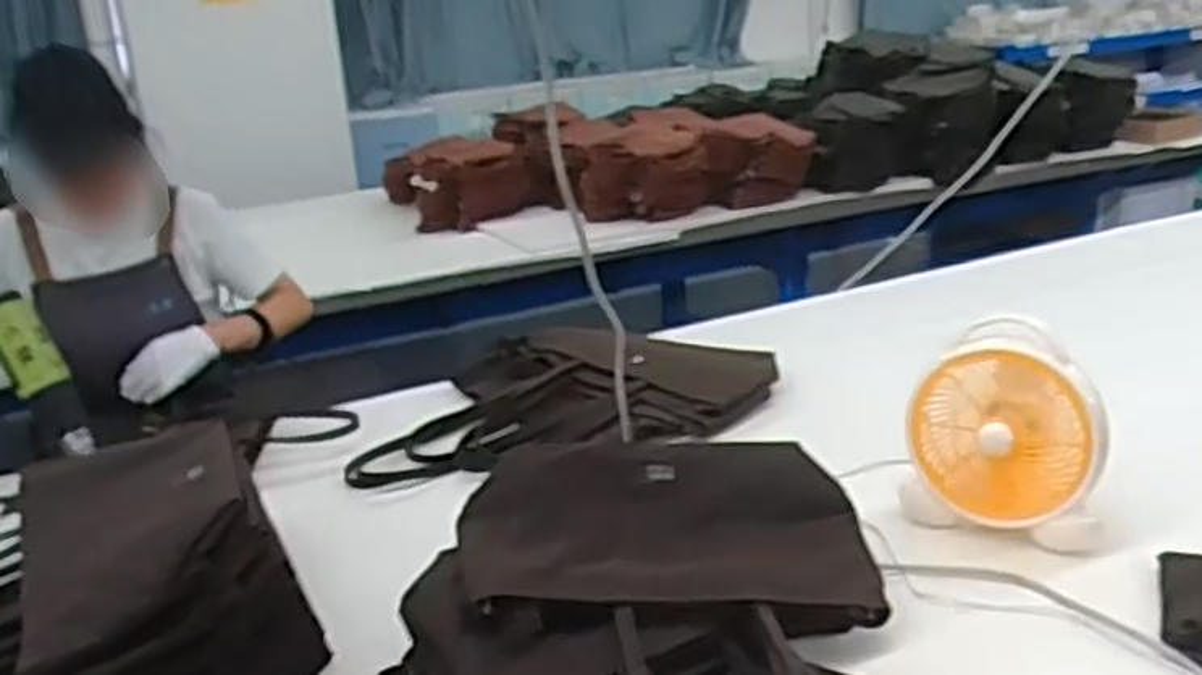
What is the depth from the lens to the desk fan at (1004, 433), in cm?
130.9
